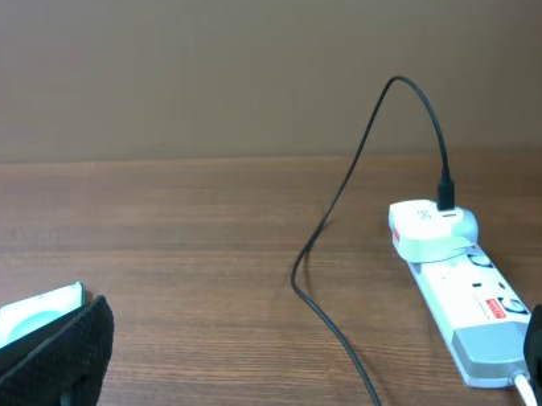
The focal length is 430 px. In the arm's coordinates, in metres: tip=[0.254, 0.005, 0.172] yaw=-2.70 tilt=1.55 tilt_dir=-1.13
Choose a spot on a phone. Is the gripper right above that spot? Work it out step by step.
Phone: at (28, 314)
Going straight down, the gripper lands: below the picture
Gap right in the picture ≈ -0.254 m
Gap up in the picture ≈ 0.195 m
Picture right, in the arm's axes = (cos(yaw), sin(yaw)) = (cos(-2.70), sin(-2.70)) = (-0.904, -0.427)
Picture up, in the arm's axes = (-sin(yaw), cos(yaw)) = (0.427, -0.904)
Move = gap right × picture right + gap up × picture up = -0.254 × (-0.904, -0.427) + 0.195 × (0.427, -0.904) = (0.313, -0.068) m
New position = tip + move = (0.254, 0.005) + (0.313, -0.068) = (0.567, -0.063) m
Length of the move = √(0.313² + (-0.068)²) = 0.320 m
Lined up (within 0.02 m)? 0.320 ≥ 0.02, so no
